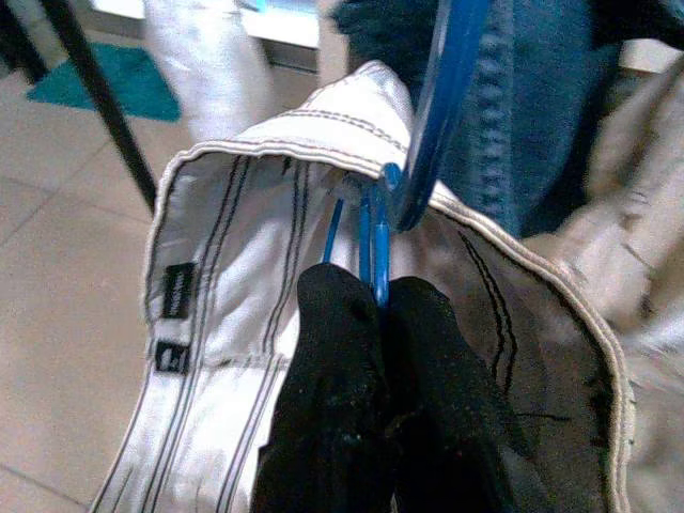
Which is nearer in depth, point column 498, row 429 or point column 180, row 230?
point column 498, row 429
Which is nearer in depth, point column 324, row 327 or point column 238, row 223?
point column 324, row 327
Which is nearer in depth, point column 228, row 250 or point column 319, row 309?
point column 319, row 309
